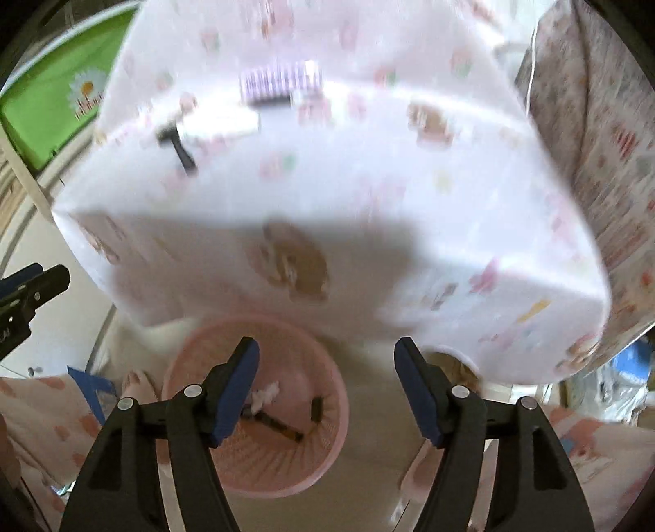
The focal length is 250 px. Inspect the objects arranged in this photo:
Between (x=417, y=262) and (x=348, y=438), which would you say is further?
(x=348, y=438)

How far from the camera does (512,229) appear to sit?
0.113 metres

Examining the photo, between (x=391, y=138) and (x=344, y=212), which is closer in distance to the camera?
(x=344, y=212)

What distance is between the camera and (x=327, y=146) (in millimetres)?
149

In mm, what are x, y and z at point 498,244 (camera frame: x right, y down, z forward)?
(89, -16, 108)

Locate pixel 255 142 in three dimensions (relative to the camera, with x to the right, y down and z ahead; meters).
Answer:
(-0.052, -0.096, 0.158)

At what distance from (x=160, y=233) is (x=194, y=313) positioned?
0.708 feet

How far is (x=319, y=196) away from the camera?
0.125 meters

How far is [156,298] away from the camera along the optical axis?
0.963ft

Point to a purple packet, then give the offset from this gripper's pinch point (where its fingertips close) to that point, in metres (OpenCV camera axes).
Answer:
[281, 82], offset (-0.041, -0.202, 0.037)

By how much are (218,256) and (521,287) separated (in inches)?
7.35

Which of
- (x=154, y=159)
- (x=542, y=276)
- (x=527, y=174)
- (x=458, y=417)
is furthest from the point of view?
(x=154, y=159)

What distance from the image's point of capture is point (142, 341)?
1.661ft

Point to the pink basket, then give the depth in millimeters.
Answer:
(262, 471), 272 millimeters

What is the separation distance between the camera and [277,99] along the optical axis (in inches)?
7.28

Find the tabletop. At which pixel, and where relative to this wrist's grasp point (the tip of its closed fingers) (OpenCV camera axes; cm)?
[409,184], offset (4.5, -8.7, 0.0)

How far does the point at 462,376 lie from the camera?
0.436 metres

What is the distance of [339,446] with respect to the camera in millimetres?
233

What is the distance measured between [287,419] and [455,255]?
1.490 feet

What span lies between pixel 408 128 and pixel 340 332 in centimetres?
20.6
